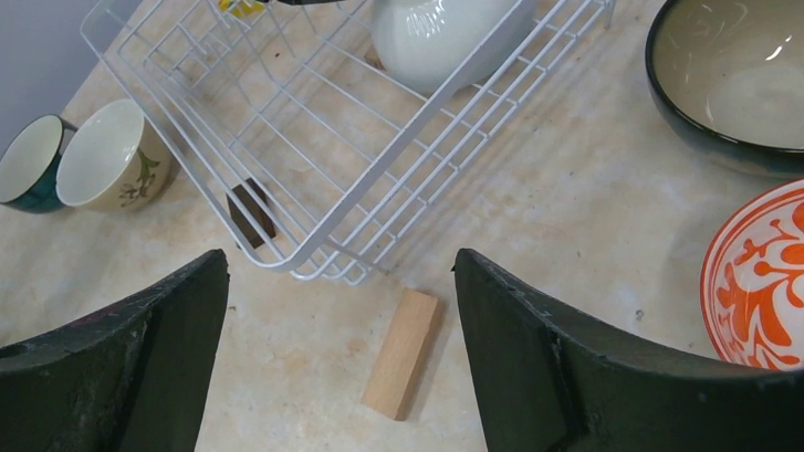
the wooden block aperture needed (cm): 3
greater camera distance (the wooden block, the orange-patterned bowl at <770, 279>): wooden block
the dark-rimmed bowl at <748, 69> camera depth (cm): 27
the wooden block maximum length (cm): 8
